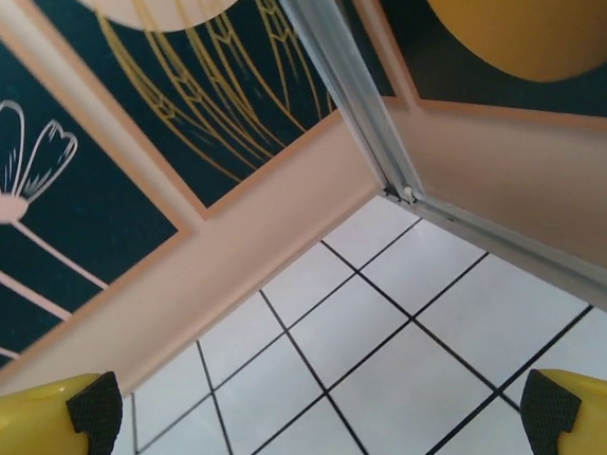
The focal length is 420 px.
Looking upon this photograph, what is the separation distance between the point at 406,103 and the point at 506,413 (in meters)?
0.330

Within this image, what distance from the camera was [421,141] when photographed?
491mm

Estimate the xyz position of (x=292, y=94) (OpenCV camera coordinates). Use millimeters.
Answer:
(-13, -160, 509)

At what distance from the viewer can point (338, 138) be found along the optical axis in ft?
1.803

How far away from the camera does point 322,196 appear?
1.852 ft

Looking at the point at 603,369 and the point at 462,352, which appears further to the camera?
the point at 462,352

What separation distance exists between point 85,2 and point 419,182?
419 millimetres

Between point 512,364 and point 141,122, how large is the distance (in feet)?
1.377

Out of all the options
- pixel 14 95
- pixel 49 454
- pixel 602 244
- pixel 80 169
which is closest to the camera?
pixel 49 454

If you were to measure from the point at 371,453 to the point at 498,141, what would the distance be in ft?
0.921

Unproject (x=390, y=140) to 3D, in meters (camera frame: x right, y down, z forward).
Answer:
(0.112, -0.111, 0.536)

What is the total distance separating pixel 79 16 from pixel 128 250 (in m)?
0.244

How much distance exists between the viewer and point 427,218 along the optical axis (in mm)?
463

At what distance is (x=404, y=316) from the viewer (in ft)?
1.231

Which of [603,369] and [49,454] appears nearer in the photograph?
[49,454]

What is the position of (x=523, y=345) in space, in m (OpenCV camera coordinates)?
(0.161, 0.086, 0.297)

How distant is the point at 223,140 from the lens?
494 mm

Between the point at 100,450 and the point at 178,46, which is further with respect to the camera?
the point at 178,46

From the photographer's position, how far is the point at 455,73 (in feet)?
1.209

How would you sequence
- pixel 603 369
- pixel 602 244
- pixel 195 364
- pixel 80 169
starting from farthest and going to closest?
pixel 195 364 > pixel 80 169 > pixel 602 244 > pixel 603 369

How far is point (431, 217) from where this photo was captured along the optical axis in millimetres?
463

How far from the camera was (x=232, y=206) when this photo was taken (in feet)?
1.713

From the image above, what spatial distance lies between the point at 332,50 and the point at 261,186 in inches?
7.14
